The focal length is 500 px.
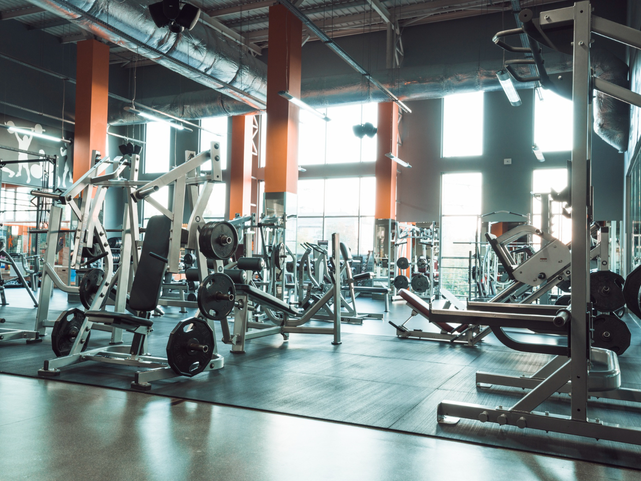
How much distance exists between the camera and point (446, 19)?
40.7 feet

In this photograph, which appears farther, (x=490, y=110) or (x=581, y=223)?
(x=490, y=110)

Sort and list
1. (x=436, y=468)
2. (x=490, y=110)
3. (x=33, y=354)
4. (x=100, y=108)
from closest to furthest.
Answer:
1. (x=436, y=468)
2. (x=33, y=354)
3. (x=100, y=108)
4. (x=490, y=110)

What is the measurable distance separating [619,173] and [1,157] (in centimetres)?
1522

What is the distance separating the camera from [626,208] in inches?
334

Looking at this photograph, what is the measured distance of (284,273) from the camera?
676 centimetres

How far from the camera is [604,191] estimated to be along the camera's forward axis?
38.6ft

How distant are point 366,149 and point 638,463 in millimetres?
12823

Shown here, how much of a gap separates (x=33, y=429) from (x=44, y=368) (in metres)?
1.28

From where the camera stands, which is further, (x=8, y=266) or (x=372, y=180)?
(x=372, y=180)

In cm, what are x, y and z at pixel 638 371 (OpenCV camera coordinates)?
(269, 111, 421)

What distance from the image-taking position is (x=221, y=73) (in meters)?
9.91

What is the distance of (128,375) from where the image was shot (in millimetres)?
3776

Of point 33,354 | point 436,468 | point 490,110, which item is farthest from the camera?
point 490,110

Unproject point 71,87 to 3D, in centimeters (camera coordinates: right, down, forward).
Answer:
(-706, -433, 1434)

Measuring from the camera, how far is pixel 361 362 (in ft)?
14.8

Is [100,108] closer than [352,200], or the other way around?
[100,108]

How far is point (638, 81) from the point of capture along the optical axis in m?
6.48

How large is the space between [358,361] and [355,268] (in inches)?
324

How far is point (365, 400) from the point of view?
126 inches

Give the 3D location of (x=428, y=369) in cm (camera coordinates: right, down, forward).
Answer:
(91, 109, 422)

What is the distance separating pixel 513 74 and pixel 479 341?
3.60 metres

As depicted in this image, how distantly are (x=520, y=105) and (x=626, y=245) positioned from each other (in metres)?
5.94
